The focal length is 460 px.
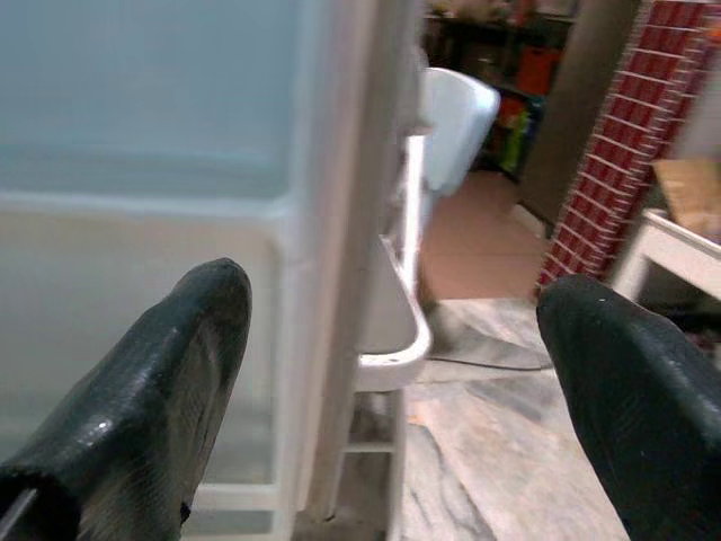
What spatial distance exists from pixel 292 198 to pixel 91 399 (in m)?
0.191

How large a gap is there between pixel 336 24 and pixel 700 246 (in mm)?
1022

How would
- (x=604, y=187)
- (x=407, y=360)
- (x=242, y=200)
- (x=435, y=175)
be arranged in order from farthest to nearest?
(x=604, y=187) > (x=435, y=175) > (x=407, y=360) > (x=242, y=200)

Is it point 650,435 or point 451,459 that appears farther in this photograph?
point 451,459

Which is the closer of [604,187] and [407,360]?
[407,360]

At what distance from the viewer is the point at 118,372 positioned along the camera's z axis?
0.061 meters

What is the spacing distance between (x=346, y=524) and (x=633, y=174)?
97.2cm

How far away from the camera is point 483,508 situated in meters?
0.814

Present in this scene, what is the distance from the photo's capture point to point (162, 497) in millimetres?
62

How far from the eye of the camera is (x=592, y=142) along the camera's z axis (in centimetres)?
115.6

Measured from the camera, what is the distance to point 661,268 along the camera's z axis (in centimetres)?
109.0

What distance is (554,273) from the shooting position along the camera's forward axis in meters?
1.295

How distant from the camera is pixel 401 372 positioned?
48.7cm

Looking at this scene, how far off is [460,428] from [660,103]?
0.826 meters

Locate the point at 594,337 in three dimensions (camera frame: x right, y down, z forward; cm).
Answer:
(4.2, 1.3, 8.0)

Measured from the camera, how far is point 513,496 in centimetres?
83.8

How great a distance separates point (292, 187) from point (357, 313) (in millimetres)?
138

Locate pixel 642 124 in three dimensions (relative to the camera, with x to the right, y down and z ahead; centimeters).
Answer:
(64.5, -32.2, 102.3)

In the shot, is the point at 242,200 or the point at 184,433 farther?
the point at 242,200

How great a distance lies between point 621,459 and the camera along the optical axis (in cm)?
7.1

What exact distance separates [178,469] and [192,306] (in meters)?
0.025

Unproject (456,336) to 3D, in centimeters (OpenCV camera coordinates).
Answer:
(25.9, 18.6, 120.4)

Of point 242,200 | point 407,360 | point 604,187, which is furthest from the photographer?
point 604,187
